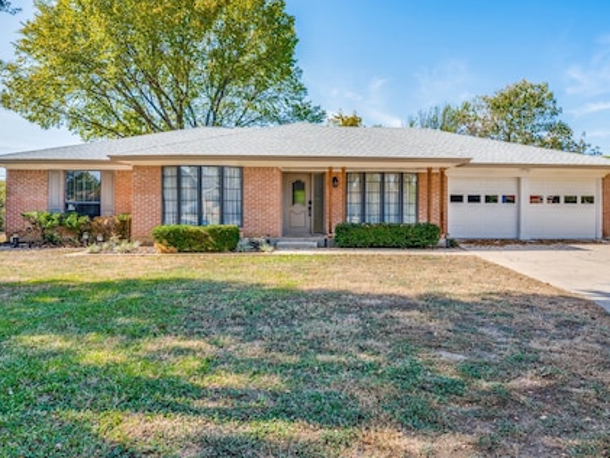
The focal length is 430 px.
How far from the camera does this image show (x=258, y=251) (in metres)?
13.1

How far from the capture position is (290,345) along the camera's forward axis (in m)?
4.40

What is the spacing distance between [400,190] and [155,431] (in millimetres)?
13479

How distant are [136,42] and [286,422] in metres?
27.2

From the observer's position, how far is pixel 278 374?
3663 millimetres

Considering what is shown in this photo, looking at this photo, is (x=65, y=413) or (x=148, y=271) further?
(x=148, y=271)

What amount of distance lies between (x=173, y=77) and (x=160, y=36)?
2397mm

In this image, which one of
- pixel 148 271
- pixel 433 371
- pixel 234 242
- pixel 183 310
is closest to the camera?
pixel 433 371

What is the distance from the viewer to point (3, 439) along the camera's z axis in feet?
8.90

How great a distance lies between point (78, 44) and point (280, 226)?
62.1 ft

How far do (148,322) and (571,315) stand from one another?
5.32 m

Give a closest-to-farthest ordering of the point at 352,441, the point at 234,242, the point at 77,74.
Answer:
the point at 352,441 → the point at 234,242 → the point at 77,74

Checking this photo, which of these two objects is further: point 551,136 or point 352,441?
point 551,136

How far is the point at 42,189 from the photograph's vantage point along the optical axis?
1588 cm

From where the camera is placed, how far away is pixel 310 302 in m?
6.27

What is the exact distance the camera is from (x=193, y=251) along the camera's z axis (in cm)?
1313

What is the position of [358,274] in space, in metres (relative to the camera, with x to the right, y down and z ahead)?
(1.09, 0.91, 8.68)

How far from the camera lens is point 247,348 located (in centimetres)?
434

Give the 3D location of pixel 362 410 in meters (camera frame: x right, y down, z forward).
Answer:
(0.40, 1.25, 2.99)

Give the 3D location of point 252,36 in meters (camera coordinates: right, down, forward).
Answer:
(-3.17, -11.86, 26.83)

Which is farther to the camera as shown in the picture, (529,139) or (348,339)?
(529,139)

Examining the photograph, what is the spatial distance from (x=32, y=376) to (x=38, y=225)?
13.7 m

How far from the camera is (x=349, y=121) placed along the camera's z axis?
2603 centimetres
